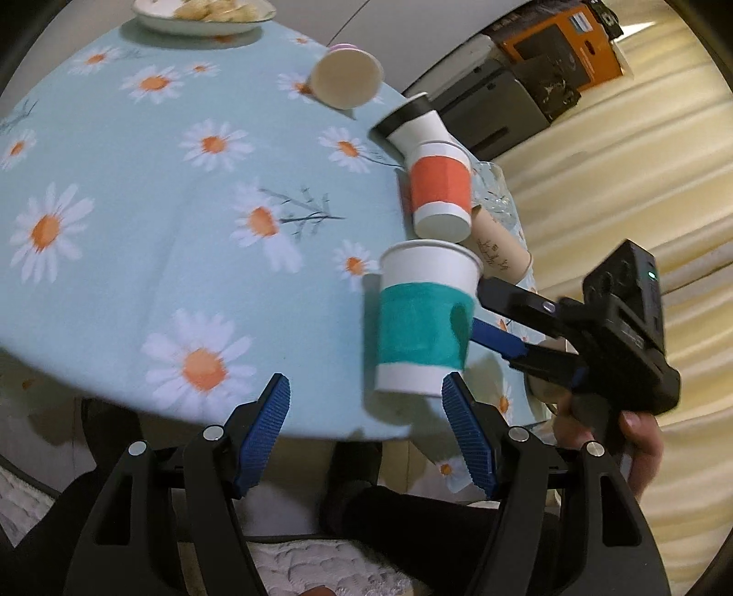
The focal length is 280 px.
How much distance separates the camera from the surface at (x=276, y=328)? 15.7 cm
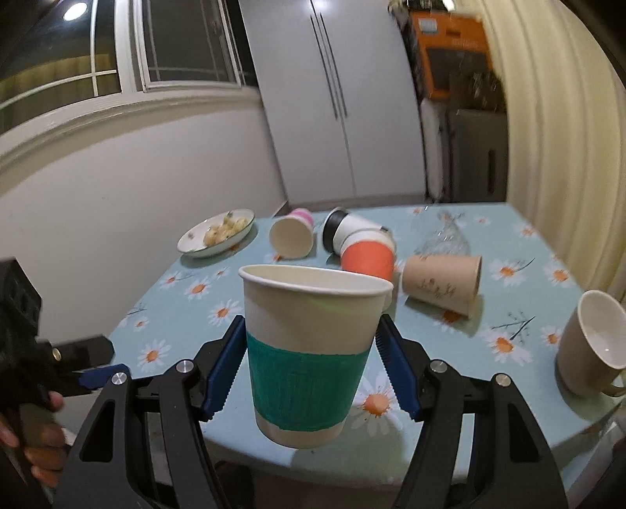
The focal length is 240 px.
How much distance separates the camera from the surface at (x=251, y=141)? 133.8 cm
